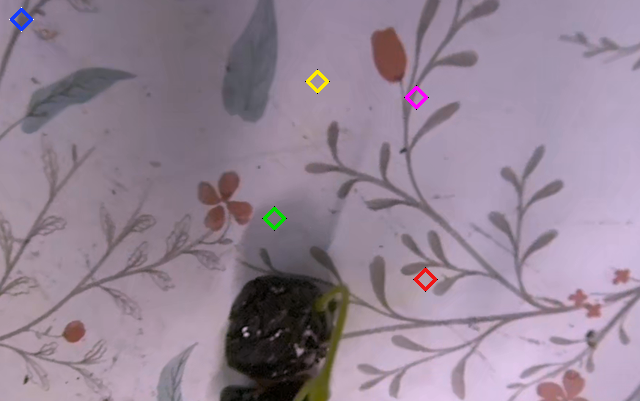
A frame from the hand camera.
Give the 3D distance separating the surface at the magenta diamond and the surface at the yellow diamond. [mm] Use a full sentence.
The surface at the yellow diamond lies at a distance from the surface at the magenta diamond of about 24 millimetres.

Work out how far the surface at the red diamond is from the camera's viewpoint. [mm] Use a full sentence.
The depth at the surface at the red diamond is 127 millimetres.

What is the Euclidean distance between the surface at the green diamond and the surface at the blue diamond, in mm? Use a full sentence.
distance from the surface at the green diamond to the surface at the blue diamond is roughly 77 millimetres

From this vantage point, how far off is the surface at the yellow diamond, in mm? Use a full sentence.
From the viewpoint of this photo, the surface at the yellow diamond is 122 millimetres away.

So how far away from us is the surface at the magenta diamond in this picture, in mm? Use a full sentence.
The surface at the magenta diamond sits 119 millimetres from the camera.

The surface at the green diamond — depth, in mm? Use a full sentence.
In this image, the depth of the surface at the green diamond is roughly 131 millimetres.

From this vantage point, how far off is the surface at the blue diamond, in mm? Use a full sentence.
The surface at the blue diamond sits 132 millimetres from the camera.

